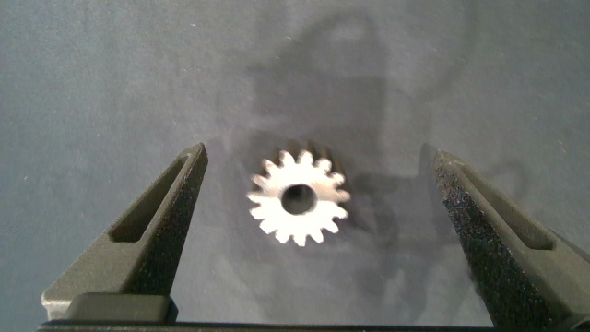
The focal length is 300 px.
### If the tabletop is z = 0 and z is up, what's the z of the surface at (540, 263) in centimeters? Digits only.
7.8

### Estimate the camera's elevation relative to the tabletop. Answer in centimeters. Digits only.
14.3

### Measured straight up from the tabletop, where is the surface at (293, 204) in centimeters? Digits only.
1.9

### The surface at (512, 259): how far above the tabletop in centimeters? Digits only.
7.5

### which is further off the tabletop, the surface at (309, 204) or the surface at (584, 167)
surface at (309, 204)

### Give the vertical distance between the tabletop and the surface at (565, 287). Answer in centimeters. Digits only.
8.4

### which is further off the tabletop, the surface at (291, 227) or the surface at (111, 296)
surface at (111, 296)

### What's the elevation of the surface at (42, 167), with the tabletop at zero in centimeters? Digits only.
0.0

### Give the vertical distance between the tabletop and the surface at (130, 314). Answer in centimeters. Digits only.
9.7

